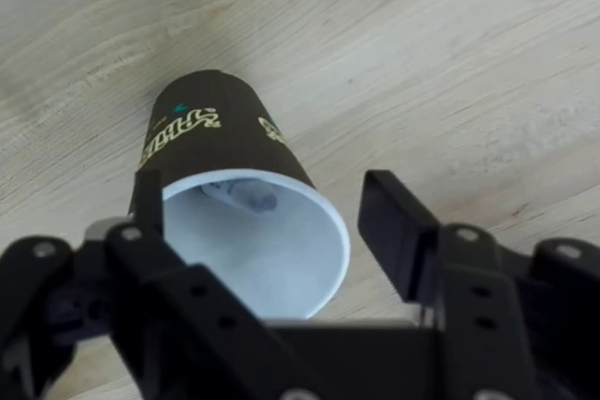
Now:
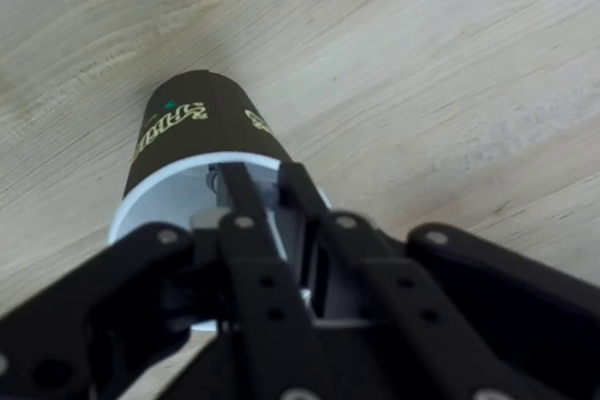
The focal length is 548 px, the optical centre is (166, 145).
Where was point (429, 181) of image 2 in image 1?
[446, 183]
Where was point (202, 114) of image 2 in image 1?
[215, 121]
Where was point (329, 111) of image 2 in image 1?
[345, 114]
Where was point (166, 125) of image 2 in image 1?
[177, 132]
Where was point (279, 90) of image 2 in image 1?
[293, 92]
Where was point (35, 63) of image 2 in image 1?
[41, 66]
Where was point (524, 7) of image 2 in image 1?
[552, 6]
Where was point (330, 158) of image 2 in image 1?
[344, 161]
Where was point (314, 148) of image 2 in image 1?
[328, 150]
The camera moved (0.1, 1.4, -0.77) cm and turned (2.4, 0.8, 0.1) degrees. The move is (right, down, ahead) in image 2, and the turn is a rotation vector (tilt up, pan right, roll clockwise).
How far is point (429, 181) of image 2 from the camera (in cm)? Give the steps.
Match in image 1: (446, 183)
Lens distortion: small
With the camera's turn undone = (446, 183) rotated by (-2.4, -0.8, -0.1) degrees = (438, 205)
Disparity in y = 205 - 181 = 24 px
Pixels from centre = 205 - 145 = 60 px
Depth = (focal length * move down - pixels from centre * move ahead) / disparity = (548 * 1.4 - 60 * (-0.77)) / 24 = (767.2 - (-46.2)) / 24 = 813.4 / 24 = 33.9 cm
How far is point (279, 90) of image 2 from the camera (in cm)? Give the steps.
Match in image 1: (293, 92)
Lens distortion: small
With the camera's turn undone = (293, 92) rotated by (-2.4, -0.8, -0.1) degrees = (285, 115)
Disparity in y = 115 - 90 = 25 px
Pixels from centre = 115 - 145 = -30 px
Depth = (focal length * move down - pixels from centre * move ahead) / disparity = (548 * 1.4 - (-30) * (-0.77)) / 25 = (767.2 - 23.1) / 25 = 744.1 / 25 = 29.8 cm
